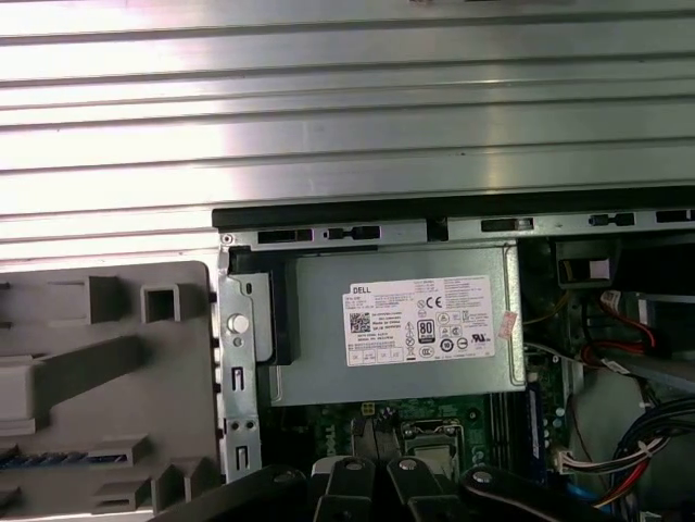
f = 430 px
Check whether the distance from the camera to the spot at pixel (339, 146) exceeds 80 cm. No.
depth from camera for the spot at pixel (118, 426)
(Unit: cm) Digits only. 36.7
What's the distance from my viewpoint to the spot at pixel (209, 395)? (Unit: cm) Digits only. 37.1
